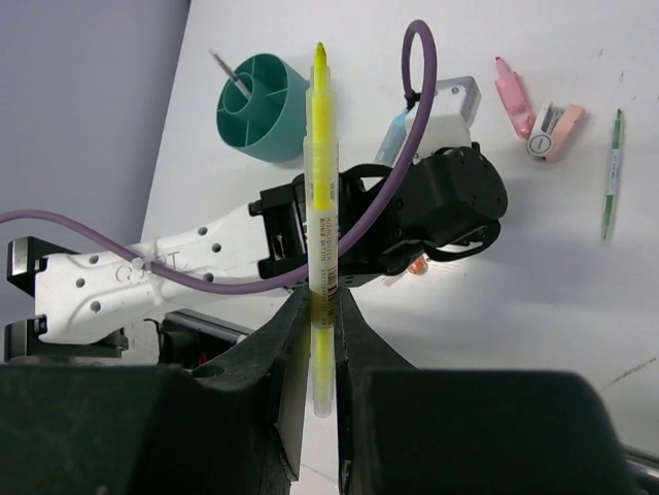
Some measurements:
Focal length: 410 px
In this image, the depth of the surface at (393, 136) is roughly 0.55 metres.
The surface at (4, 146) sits 0.70 metres from the camera.
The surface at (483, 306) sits 0.47 metres from the camera.
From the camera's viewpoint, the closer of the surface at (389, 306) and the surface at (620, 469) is the surface at (620, 469).
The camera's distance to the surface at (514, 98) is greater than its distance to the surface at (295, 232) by 0.19 metres.
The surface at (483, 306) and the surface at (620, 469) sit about 0.46 metres from each other.
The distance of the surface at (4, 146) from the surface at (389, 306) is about 0.72 metres.
